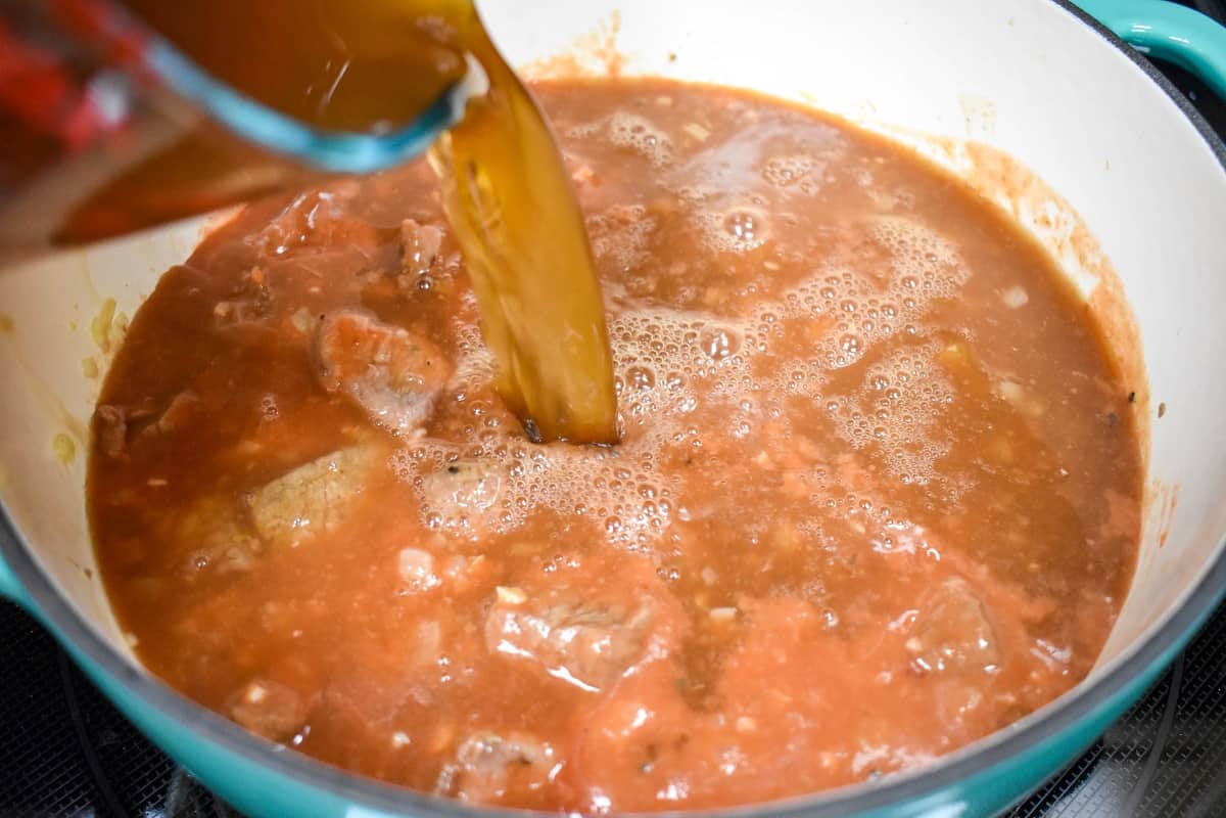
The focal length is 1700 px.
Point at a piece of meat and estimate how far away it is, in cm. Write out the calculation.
Location: (570, 635)
Edges: (485, 623), (646, 645)
Size in the image = sqrt((646 - 485)^2 + (645 - 623)^2) = 162 px
Physical size ≈ 3.9 cm
Distance = focal length * physical size / size in the image = 1700 * 3.9 / 162 = 40.9 cm
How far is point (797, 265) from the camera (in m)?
0.503
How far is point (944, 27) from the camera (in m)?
0.526
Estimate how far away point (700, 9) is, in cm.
55.8
